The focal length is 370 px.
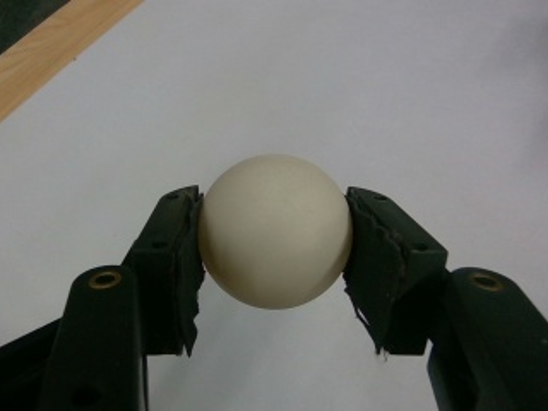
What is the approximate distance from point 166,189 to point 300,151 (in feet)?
0.333

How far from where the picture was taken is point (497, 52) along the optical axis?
32.4 centimetres

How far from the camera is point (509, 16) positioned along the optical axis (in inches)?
13.49

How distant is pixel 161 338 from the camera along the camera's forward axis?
0.077 metres

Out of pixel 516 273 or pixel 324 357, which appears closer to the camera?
pixel 324 357

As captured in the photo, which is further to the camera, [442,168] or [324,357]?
[442,168]

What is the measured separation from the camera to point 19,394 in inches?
2.27

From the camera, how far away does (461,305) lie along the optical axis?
68 mm

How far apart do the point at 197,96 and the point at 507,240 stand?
0.244 m

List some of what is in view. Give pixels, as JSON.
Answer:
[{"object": "cream-white ball", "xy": [274, 230]}]

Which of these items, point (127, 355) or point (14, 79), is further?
point (14, 79)

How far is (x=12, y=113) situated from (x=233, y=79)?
18.9 centimetres

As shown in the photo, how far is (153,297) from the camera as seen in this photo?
74mm

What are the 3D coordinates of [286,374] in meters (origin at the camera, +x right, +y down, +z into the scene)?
(0.007, 0.096, 0.212)

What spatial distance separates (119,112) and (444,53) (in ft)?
0.899

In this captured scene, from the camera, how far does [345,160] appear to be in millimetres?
276

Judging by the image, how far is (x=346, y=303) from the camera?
0.757 feet

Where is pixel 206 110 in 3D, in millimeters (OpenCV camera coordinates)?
(-55, -76, 295)
